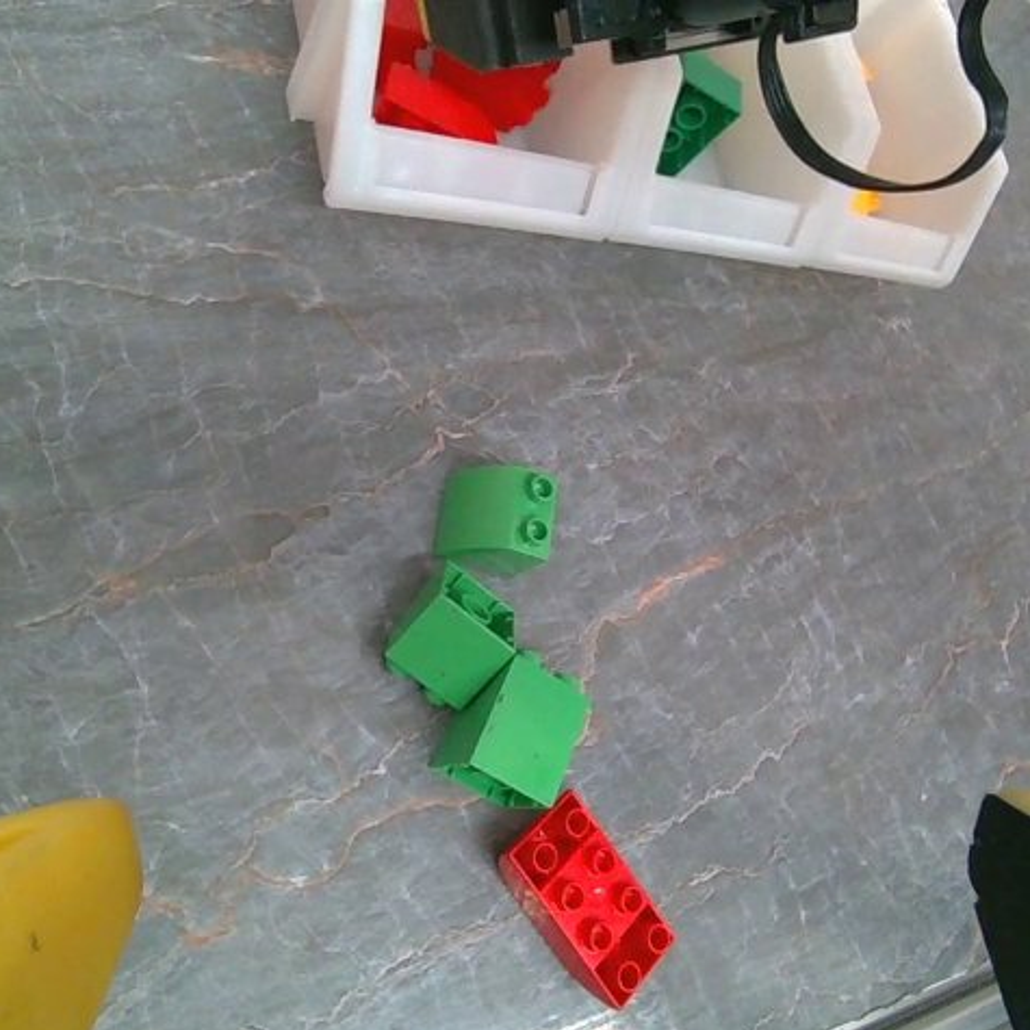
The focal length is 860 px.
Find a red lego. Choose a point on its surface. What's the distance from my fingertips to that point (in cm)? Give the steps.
Where the fingertips would meet: pixel (548, 838), depth ~ 9.4 cm
Red lego: pixel (564, 872), depth ~ 27.4 cm
Ahead = object depth - fingertip depth = 27.4 - 9.4 = 18.0 cm
Right of the fingertips ~ 0.7 cm
Down from the fingertips ~ 7.8 cm
Straight-line distance = sqrt(ahead**2 + right**2 + down**2) = sqrt(18.0**2 + 0.7**2 + 7.8**2) = 19.6 cm
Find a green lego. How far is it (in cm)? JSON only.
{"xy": [508, 747], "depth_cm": 26.3}
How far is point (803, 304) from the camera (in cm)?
45.6
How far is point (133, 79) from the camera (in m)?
0.298
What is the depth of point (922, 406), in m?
0.485
